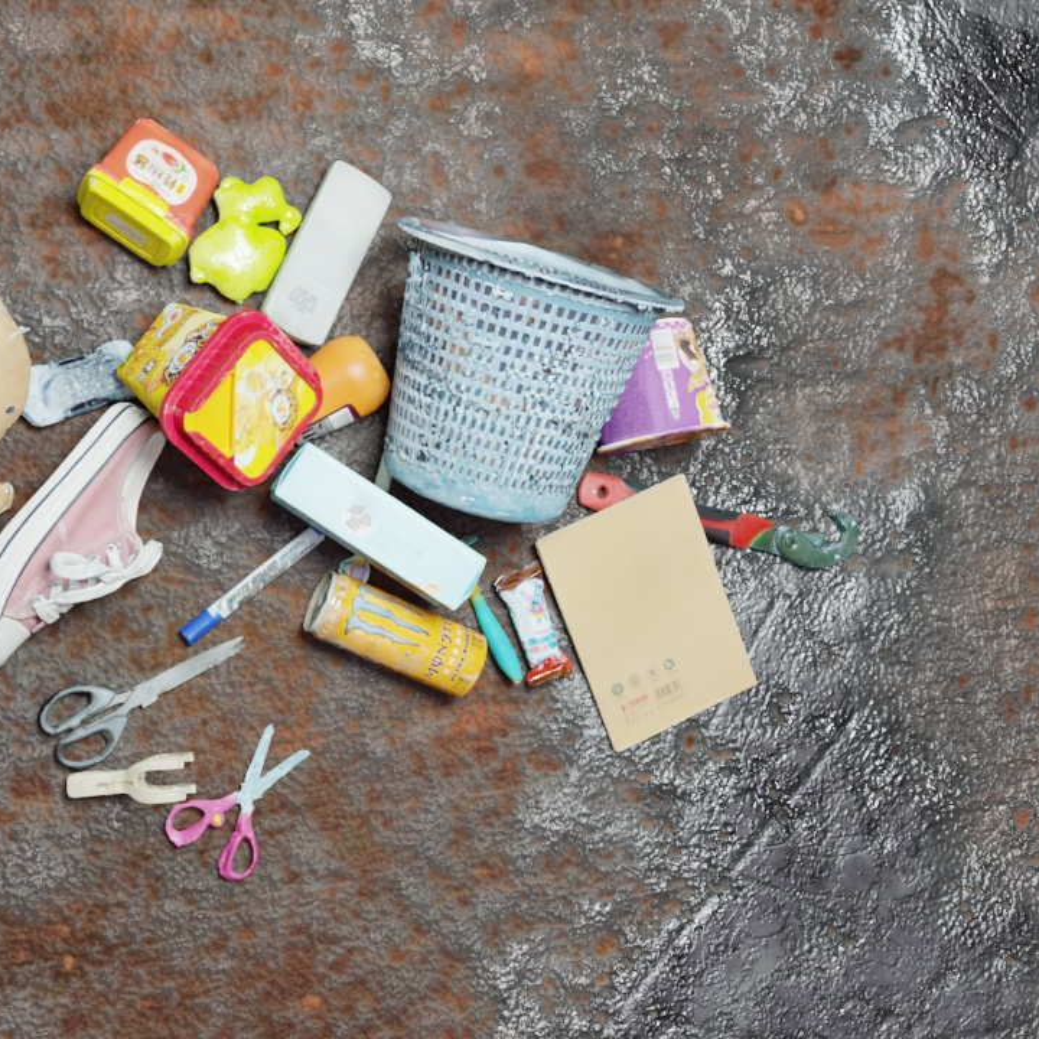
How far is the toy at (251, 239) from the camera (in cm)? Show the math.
Edge pixels: (273, 177), (220, 293)
Real size parallel to the image plane ≈ 10.3 cm
Size in pixels = √((273 − 220)² + (293 − 177)²) = 128 px
Focal length ≈ 1320 px
Depth = focal length × real size ÷ size in pixels = 1320 × 10.3 ÷ 128 = 106.2 cm
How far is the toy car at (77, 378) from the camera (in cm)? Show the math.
Edge pixels: (22, 417), (130, 343)
Real size parallel to the image plane ≈ 10.3 cm
Size in pixels = √((130 − 22)² + (417 − 343)²) = 131 px
Depth = focal length × real size ÷ size in pixels = 1320 × 10.3 ÷ 131 = 103.8 cm
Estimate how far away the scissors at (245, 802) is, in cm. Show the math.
Edge pixels: (308, 750), (219, 874)
Real size parallel to the image plane ≈ 12.7 cm
Size in pixels = √((308 − 219)² + (874 − 750)²) = 153 px
Depth = focal length × real size ÷ size in pixels = 1320 × 12.7 ÷ 153 = 109.6 cm
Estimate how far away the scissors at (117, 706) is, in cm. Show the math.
Edge pixels: (42, 706), (243, 646)
Real size parallel to the image plane ≈ 17.1 cm
Size in pixels = √((243 − 42)² + (706 − 646)²) = 210 px
Depth = focal length × real size ÷ size in pixels = 1320 × 17.1 ÷ 210 = 107.5 cm
